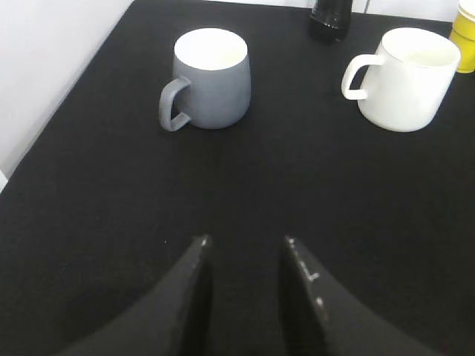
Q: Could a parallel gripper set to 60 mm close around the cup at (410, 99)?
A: nope
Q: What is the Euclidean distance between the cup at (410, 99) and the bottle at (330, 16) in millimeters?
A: 203
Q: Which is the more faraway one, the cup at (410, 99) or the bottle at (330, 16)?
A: bottle
